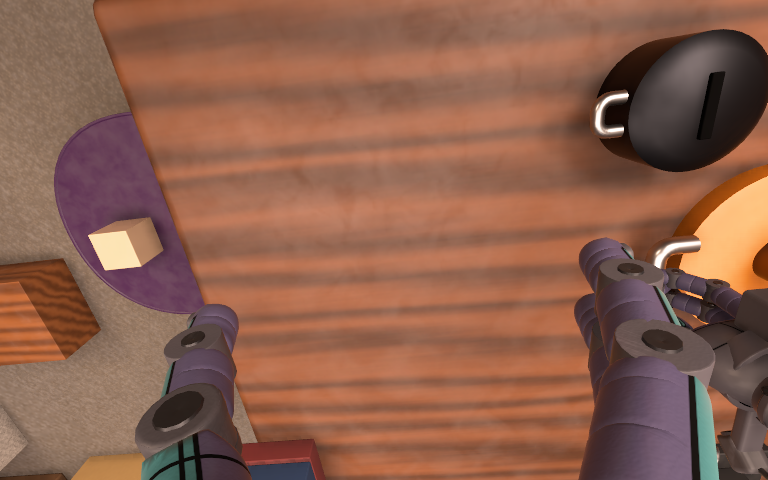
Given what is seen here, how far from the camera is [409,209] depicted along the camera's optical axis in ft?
1.14

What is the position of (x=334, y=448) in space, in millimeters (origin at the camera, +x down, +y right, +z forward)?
(280, -66, 482)

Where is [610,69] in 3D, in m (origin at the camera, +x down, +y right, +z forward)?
(-0.140, 0.186, 0.295)

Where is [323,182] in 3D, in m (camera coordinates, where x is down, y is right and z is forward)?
(-0.054, -0.057, 0.338)

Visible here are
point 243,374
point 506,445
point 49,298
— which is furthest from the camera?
point 49,298

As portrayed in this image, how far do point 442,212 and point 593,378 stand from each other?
28.1cm

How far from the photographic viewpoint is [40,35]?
0.95 m

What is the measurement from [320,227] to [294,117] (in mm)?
105

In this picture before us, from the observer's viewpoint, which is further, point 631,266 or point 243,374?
point 243,374

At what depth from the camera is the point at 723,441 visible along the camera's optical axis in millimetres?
204

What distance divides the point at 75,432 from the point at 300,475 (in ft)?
5.78

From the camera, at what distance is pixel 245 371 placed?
0.43 meters

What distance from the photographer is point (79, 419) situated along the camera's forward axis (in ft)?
5.02

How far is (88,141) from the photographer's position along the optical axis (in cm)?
80.6

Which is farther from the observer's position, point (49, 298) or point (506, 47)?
point (49, 298)

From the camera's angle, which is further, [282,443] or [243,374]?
[282,443]

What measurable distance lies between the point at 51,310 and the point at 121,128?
2.552ft

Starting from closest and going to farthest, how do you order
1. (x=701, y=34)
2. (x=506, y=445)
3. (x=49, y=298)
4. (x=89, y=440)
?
(x=701, y=34) → (x=506, y=445) → (x=49, y=298) → (x=89, y=440)

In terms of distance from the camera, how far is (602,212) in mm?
343

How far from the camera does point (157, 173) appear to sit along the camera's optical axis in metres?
0.34

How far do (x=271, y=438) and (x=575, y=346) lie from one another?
15.72 inches

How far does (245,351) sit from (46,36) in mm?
1131

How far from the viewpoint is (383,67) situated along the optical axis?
0.30m
